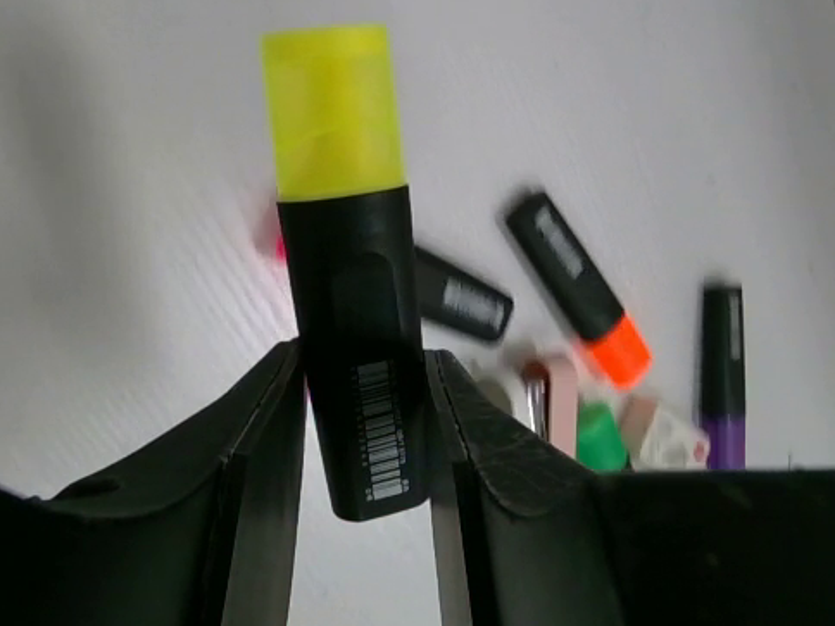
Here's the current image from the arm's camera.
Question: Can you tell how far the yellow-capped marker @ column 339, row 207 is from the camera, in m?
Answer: Approximately 0.131 m.

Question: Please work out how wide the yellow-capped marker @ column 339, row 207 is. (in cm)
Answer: It's about 2.5 cm across.

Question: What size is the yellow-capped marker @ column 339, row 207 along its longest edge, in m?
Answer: It's 0.102 m long.

